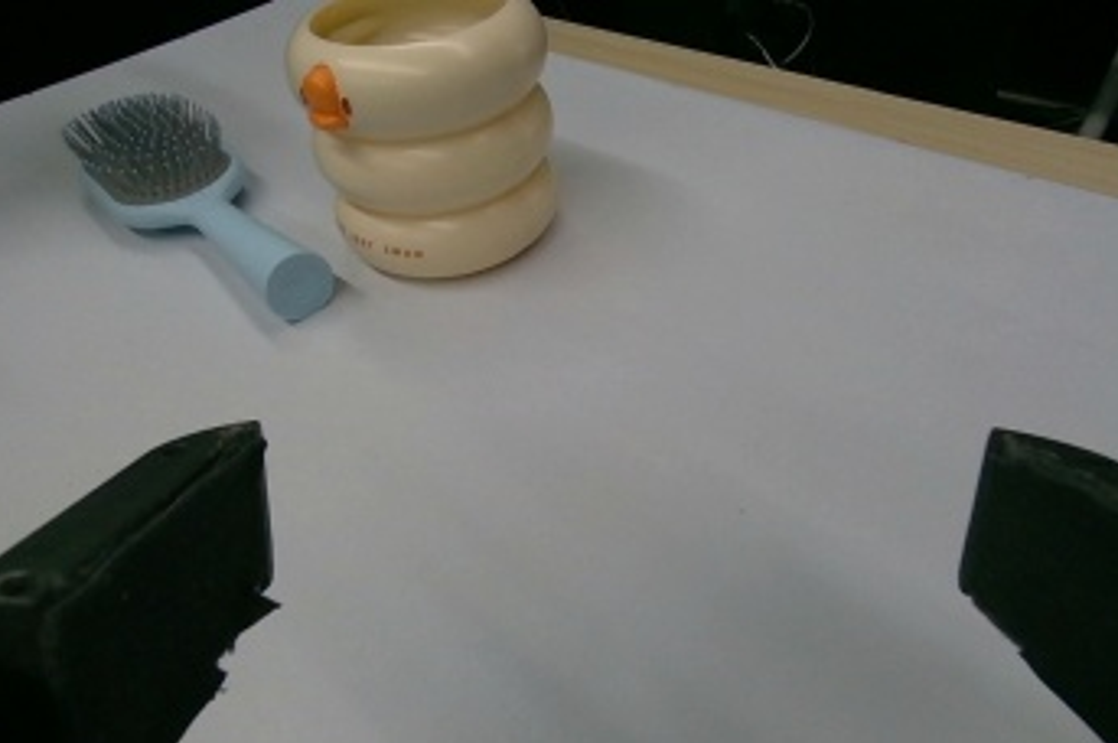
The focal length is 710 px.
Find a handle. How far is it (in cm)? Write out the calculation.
Location: (288, 272)
Opposite edges: (244, 275), (283, 236)
Span in the image = sqrt((283 - 244)^2 + (275 - 236)^2) = 55 px
Real span: about 2.4 cm
Depth = focal length * real span / span in the image = 710 * 2.4 / 55 = 31.0 cm
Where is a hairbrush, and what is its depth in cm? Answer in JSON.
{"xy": [161, 174], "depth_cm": 35.5}
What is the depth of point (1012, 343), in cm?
26.0
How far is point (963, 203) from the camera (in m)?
0.321
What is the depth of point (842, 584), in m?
0.201
